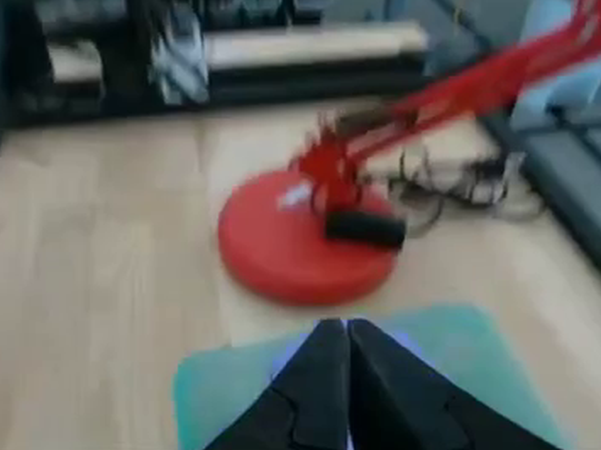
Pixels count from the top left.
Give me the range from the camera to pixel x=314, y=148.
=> Roughly 41.1 cm
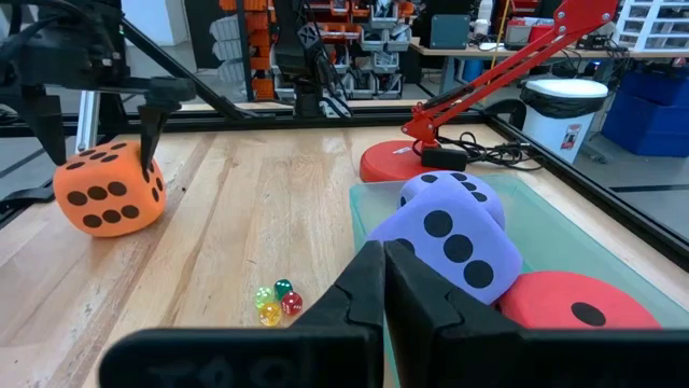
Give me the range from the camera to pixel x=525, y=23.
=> Roughly 231.7 cm
